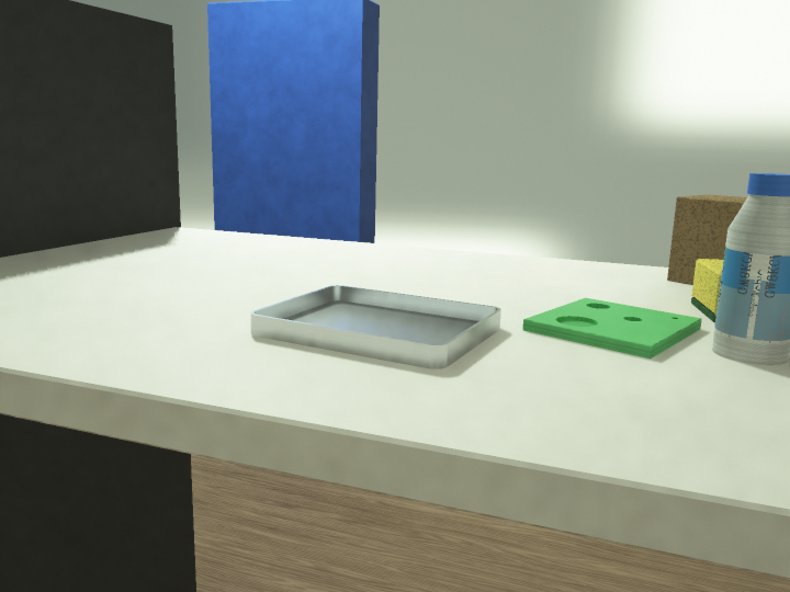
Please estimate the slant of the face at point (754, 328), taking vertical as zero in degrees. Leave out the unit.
0
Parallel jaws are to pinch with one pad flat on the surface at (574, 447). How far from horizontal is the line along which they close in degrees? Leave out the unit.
90
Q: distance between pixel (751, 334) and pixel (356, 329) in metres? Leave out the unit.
0.26
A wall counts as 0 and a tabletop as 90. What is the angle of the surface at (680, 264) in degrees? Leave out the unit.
0
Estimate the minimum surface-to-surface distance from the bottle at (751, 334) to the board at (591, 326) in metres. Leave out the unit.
0.02
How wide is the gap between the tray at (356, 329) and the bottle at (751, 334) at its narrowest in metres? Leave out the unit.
0.15
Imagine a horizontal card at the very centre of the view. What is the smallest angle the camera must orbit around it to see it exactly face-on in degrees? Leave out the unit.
77
